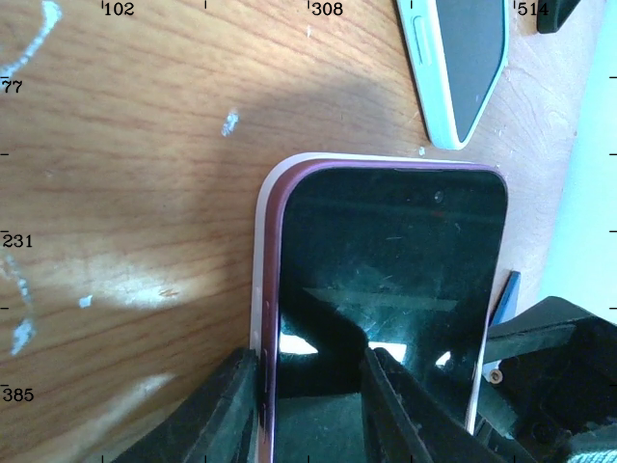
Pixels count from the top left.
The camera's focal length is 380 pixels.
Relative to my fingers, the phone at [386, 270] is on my right.
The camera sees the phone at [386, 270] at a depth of 91mm.
